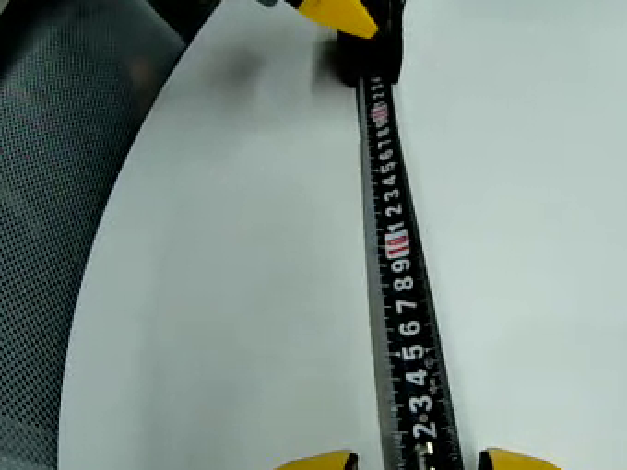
For point (544, 246) and point (583, 458), how much farther from the camera is the first, in cm?
about 5.6 centimeters

what depth is point (605, 336) at
In cm, please.
about 13.1 centimeters

What's the z-distance of point (526, 463) from the camera, in cm?
about 7.7 centimeters

